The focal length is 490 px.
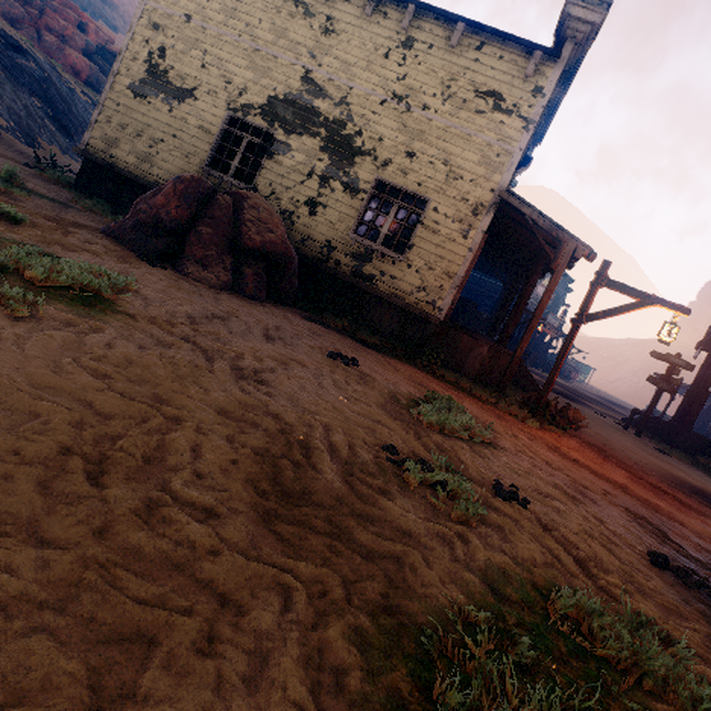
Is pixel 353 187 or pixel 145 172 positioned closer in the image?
pixel 353 187

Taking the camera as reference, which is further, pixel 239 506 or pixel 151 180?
pixel 151 180

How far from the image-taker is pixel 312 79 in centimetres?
1077

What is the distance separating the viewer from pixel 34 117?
20028 mm

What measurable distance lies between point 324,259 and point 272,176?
2.33 meters

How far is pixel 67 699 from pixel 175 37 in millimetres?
13733

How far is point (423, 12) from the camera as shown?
10.1 m

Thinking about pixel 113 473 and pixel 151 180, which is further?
pixel 151 180

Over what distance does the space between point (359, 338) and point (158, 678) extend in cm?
852

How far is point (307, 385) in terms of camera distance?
16.6ft

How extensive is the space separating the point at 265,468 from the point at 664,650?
2.60 meters

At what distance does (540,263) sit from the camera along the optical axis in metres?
12.9

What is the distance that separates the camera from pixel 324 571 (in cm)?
229

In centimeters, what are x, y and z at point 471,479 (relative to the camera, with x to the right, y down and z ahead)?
(107, 111, 456)

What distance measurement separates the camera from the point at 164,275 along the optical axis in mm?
7204

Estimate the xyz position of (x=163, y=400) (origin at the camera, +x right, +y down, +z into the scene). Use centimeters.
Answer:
(-126, 27, 329)

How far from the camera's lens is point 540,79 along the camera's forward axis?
32.1 feet

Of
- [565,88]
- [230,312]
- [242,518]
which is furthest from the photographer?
[565,88]

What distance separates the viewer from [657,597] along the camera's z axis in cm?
383

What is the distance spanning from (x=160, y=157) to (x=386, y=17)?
6.32 meters

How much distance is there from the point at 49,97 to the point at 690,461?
102 feet

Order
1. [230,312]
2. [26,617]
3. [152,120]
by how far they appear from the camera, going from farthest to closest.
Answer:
[152,120], [230,312], [26,617]

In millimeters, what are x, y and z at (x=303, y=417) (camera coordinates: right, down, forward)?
(-421, 476, 4051)
